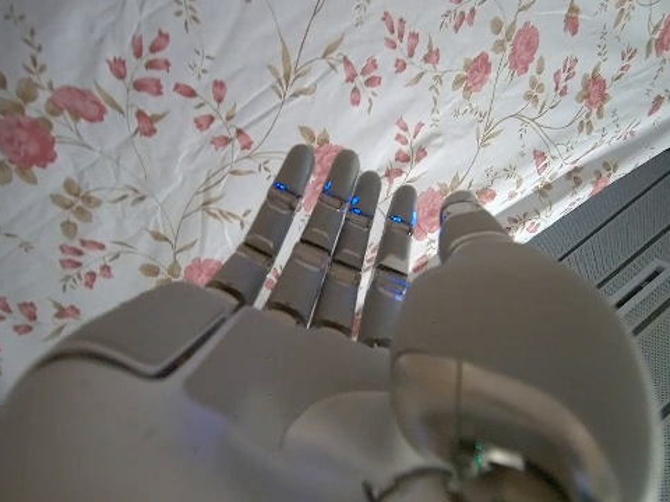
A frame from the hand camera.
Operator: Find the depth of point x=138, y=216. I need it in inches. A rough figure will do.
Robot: 16 inches
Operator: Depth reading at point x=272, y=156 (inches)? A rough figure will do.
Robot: 17 inches
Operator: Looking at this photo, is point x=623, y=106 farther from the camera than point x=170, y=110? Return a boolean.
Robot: True
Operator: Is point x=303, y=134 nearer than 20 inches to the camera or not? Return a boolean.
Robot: True
